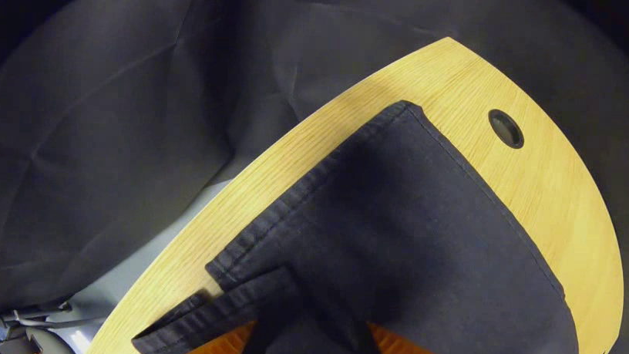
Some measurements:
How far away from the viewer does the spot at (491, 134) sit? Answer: 218 millimetres
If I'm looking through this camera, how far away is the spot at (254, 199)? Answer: 173 millimetres
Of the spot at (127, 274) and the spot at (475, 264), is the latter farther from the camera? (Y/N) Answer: N
